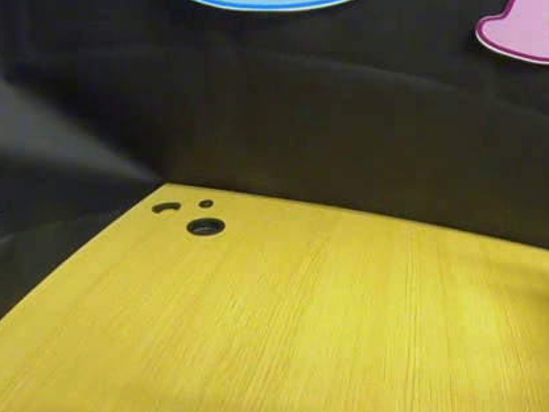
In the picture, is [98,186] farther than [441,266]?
Yes

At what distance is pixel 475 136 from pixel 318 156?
0.213m

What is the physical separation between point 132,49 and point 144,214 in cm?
28.3

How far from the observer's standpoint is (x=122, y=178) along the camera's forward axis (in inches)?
26.68

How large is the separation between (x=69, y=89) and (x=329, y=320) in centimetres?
55.0

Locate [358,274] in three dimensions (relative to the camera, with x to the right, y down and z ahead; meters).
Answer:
(0.102, 0.093, 0.499)

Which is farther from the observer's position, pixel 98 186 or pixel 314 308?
pixel 98 186

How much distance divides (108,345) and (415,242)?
43.6 centimetres

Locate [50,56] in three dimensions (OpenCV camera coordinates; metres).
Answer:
(-0.355, -0.288, 0.560)

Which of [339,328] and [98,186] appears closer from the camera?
[339,328]

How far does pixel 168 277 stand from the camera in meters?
0.478

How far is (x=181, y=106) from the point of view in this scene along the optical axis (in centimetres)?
58.6

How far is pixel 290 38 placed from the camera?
0.499 metres

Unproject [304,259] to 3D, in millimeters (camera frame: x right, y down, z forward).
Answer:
(37, 76, 527)

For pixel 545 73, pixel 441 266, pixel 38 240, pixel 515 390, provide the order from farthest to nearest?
pixel 38 240
pixel 441 266
pixel 545 73
pixel 515 390

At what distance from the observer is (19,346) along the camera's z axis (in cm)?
35.5

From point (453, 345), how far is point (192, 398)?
26.8 centimetres

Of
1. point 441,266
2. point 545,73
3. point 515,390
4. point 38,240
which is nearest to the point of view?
point 515,390

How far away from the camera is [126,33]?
532mm

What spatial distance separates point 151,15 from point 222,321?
0.463 m

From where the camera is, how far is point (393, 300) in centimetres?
45.1

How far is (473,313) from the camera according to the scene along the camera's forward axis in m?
0.433

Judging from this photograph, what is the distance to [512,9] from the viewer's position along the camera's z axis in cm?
40.4
